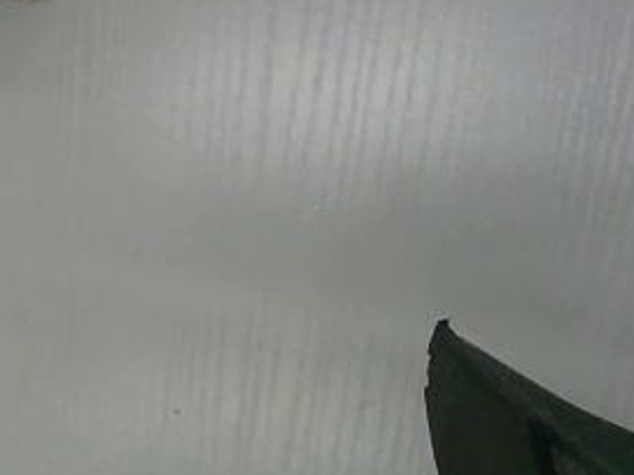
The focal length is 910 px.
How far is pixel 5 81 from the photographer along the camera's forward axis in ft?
0.95

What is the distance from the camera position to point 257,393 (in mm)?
260

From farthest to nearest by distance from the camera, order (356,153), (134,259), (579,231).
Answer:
(134,259) → (356,153) → (579,231)

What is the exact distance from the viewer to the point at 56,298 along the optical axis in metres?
0.29

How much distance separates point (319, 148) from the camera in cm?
25.0

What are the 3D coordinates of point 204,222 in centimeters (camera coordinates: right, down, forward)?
(-3.3, -0.4, 26.4)

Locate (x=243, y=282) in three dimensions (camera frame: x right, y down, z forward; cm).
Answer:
(-2.2, 1.3, 26.0)

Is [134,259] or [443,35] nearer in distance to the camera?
[443,35]

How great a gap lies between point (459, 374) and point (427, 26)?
12.8 cm

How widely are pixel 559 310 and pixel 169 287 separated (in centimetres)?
11.1

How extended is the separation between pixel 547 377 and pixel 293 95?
0.325 feet

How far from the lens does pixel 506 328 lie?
0.23 m

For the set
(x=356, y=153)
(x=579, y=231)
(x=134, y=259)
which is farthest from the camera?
(x=134, y=259)

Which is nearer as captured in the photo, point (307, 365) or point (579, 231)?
point (579, 231)

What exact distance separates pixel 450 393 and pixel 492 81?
0.11 m

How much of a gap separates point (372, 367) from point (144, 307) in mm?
74

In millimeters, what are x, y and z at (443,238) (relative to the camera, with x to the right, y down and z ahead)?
(32, 0, 238)

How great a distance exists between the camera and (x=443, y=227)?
0.24 m

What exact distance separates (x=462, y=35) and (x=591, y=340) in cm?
8.1

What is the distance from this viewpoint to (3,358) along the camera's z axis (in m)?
0.29

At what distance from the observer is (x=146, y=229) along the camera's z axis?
0.27 metres

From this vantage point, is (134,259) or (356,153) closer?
(356,153)

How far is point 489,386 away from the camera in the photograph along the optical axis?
0.393 feet
